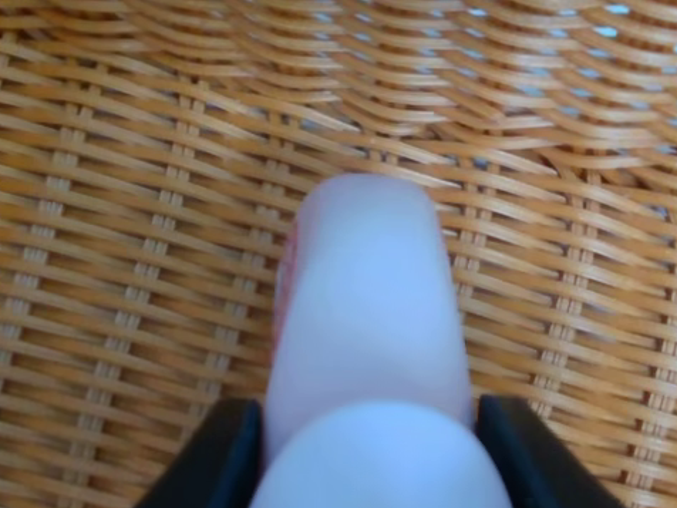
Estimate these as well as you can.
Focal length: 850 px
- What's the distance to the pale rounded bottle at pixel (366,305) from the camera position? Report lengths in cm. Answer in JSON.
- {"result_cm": 11.6}
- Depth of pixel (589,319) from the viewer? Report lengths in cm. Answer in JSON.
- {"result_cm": 19.0}
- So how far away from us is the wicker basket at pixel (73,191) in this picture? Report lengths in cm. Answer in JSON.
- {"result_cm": 19.9}
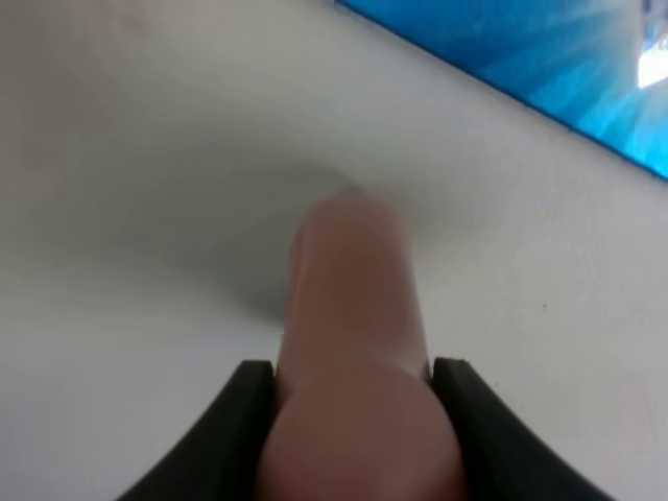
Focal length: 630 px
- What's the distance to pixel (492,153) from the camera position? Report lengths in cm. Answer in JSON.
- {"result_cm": 16.6}
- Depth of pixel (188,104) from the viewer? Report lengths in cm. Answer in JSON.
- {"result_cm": 16.8}
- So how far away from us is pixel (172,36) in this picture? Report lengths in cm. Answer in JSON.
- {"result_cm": 16.1}
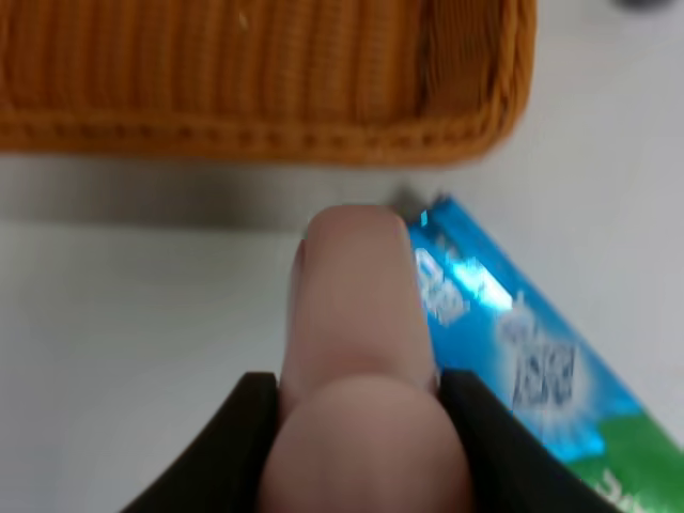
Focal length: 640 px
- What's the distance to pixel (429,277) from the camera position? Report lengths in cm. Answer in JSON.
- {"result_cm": 28.0}
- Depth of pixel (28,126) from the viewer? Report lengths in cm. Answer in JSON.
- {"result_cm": 25.3}
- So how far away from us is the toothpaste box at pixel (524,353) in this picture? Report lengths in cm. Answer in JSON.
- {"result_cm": 27.5}
